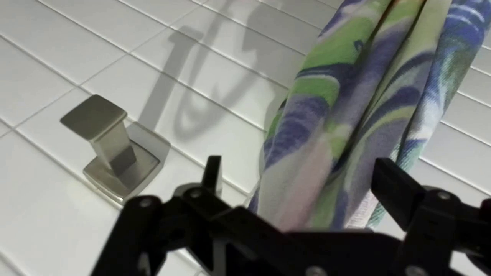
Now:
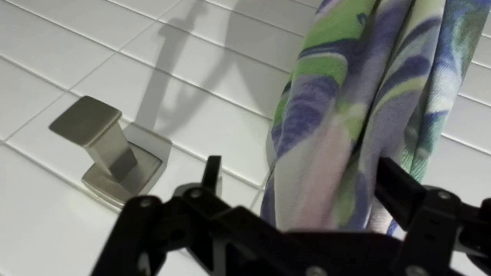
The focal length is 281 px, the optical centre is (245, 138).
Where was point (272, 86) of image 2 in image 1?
[271, 99]
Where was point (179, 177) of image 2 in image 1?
[174, 177]
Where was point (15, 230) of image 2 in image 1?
[16, 212]
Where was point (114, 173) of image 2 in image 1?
[114, 167]
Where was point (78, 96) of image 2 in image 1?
[89, 93]
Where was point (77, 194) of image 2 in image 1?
[77, 184]
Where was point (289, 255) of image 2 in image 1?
on the gripper
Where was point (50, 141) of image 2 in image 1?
[58, 132]
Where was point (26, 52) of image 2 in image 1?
[42, 45]
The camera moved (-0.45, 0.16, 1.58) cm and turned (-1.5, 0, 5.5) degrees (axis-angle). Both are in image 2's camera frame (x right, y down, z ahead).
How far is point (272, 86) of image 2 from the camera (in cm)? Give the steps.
Match in image 1: (271, 99)
Lens distortion: small
With the camera's turn undone = (271, 99) rotated by (1.5, 0, -5.5) degrees = (267, 89)
Shift in x = 267 - 272 = -5 px, too small to triangulate
Depth by eye ≈ 32.3 cm
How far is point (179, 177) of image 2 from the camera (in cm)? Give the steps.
Match in image 1: (174, 177)
Lens distortion: small
With the camera's turn undone = (174, 177) rotated by (1.5, 0, -5.5) degrees = (178, 176)
Shift in x = 178 - 179 = -1 px, too small to triangulate
Depth by eye ≈ 25.1 cm
